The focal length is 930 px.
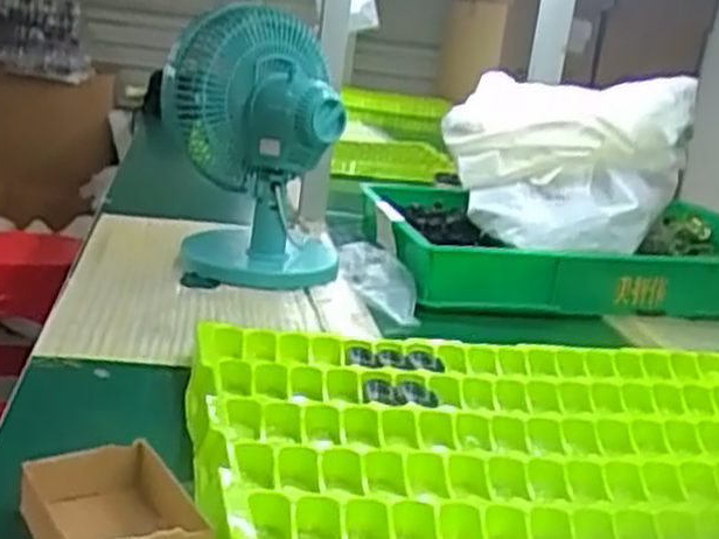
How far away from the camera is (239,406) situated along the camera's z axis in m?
0.72

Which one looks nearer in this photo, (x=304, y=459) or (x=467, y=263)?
(x=304, y=459)

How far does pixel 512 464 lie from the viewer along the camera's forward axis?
684 millimetres

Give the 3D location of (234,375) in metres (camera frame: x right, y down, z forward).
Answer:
(-0.107, 0.090, 0.787)

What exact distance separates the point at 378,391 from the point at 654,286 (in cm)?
47.8

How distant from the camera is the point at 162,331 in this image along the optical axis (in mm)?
945

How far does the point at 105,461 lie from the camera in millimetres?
602

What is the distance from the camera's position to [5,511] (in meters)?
0.58

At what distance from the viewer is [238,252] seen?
113.1 cm

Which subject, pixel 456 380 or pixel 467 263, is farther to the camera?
pixel 467 263

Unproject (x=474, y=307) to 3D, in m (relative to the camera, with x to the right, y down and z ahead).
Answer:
(0.135, 0.045, 1.099)

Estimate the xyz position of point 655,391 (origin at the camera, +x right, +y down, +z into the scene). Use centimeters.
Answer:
(27.6, 11.4, 88.0)

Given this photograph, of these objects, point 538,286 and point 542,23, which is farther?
point 542,23

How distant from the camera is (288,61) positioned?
3.842 feet

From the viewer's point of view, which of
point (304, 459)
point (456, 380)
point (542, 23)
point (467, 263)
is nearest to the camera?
point (304, 459)

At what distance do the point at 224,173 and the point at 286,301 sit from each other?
221 millimetres

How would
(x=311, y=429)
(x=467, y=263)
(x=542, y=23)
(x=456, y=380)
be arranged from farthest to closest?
1. (x=542, y=23)
2. (x=467, y=263)
3. (x=456, y=380)
4. (x=311, y=429)

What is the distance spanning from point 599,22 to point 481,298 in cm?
177.0

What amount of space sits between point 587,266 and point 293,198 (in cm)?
61.9

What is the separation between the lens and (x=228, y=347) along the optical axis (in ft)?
2.73

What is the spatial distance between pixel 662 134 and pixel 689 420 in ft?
1.33

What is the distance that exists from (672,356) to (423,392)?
29.3 cm

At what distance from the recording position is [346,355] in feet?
2.80
